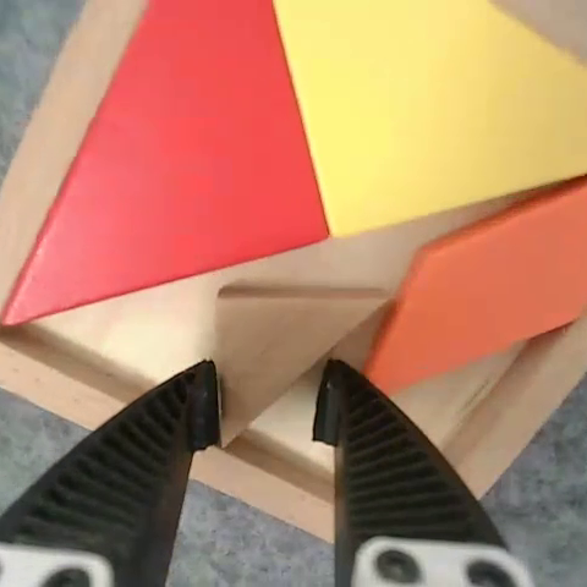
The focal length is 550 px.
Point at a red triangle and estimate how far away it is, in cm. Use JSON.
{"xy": [184, 158], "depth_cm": 10.4}
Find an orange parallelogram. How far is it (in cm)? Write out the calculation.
Pixel: (515, 275)
Edges: (484, 219), (531, 337)
Apparent span = √((531 - 484)² + (337 - 219)²) = 127 px
Physical span ≈ 2.6 cm
Distance from the camera = focal length × physical span / apparent span = 550 × 2.6 / 127 = 11.3 cm
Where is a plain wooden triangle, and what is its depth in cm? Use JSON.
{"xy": [275, 332], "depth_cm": 11.3}
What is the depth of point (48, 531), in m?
0.075
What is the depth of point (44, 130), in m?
0.104
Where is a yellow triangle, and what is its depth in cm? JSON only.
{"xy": [435, 98], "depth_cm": 10.1}
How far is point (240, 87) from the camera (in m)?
0.101
